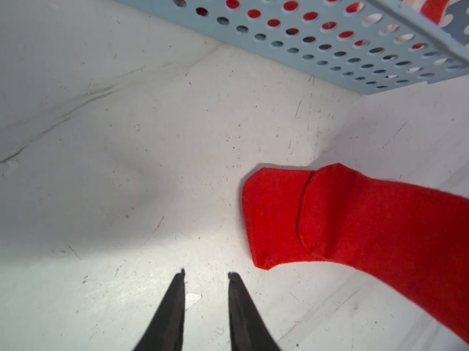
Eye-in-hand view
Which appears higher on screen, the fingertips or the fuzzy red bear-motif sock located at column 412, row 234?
In the photo, the fuzzy red bear-motif sock located at column 412, row 234 appears higher than the fingertips.
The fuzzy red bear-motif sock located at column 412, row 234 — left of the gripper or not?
no
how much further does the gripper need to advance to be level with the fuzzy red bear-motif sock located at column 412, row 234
Around 3.6 centimeters forward.
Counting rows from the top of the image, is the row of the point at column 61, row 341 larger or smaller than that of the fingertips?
The row number is larger for the point at column 61, row 341.
